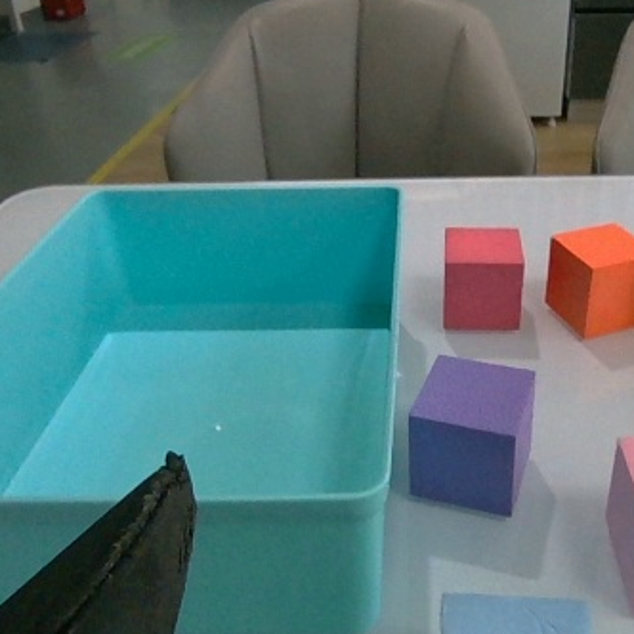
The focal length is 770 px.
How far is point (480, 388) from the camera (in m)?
0.420
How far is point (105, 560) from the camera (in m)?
0.078
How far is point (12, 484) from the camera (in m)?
0.443
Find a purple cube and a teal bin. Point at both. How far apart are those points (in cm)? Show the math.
Purple cube: pixel (472, 413), depth ≈ 40.2 cm
Teal bin: pixel (212, 327), depth ≈ 58.8 cm
Gap in the image plane ≈ 19.0 cm
Depth gap = 58.8 - 40.2 = 18.6 cm
Distance = √(gap in the image plane² + depth gap²) = √(19.0² + 18.6²) = 26.6 cm
